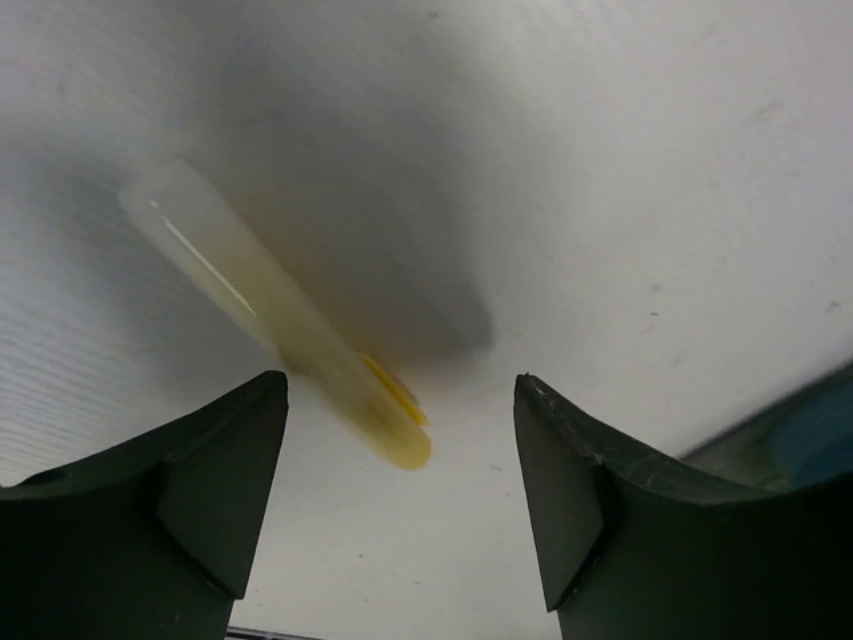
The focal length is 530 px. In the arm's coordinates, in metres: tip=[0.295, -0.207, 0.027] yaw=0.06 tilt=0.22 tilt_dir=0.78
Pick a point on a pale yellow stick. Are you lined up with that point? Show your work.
Pale yellow stick: pixel (268, 300)
Where the gripper would land: (390, 341)
Error right in the image ≈ -0.030 m
Error up in the image ≈ 0.033 m
Image right, in the arm's axes = (cos(yaw), sin(yaw)) = (cos(0.06), sin(0.06)) = (0.998, 0.060)
Image up, in the arm's axes = (-sin(yaw), cos(yaw)) = (-0.060, 0.998)
Move = error right × image right + error up × image up = -0.030 × (0.998, 0.060) + 0.033 × (-0.060, 0.998) = (-0.032, 0.031) m
Goal = tip + move = (0.295, -0.207) + (-0.032, 0.031) = (0.263, -0.176) m
Distance to move = √((-0.032)² + 0.031²) = 0.045 m
Lined up (within 0.02 m)? 0.045 ≥ 0.02, so no
